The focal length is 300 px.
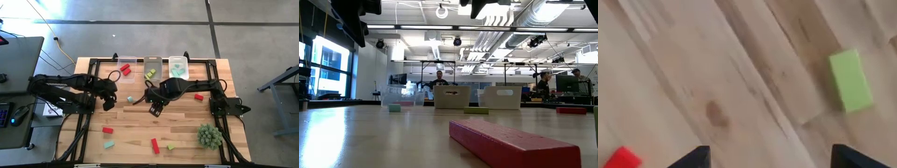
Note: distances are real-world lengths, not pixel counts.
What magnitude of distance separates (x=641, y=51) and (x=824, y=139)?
22.3 centimetres

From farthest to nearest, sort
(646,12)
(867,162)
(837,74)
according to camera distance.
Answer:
(646,12) > (837,74) > (867,162)

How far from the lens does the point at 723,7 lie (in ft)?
1.073

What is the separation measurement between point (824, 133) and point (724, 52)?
140mm

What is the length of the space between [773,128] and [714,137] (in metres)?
0.066

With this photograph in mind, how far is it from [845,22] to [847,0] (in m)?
0.022

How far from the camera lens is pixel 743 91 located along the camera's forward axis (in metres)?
0.330

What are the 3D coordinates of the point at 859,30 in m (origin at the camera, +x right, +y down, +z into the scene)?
(0.117, -0.056, 0.321)

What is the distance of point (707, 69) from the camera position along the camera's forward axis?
0.331 m

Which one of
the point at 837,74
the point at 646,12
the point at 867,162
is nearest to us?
the point at 867,162

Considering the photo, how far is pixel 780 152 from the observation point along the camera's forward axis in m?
0.332

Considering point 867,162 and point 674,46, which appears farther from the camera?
point 674,46

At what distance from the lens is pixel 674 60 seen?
33.3cm

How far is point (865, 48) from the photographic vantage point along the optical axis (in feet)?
1.054

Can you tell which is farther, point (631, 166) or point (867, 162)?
point (631, 166)

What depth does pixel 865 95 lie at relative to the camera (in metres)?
0.309

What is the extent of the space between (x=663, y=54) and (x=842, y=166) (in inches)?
10.83

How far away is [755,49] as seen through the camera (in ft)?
1.074

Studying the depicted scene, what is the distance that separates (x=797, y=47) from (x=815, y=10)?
4.1cm

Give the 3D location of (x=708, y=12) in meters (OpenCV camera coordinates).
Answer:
(-0.042, -0.075, 0.328)

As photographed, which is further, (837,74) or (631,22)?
(631,22)

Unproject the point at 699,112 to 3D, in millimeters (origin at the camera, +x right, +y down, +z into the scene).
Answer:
(-54, 32, 334)

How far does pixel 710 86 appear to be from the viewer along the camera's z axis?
0.332 m
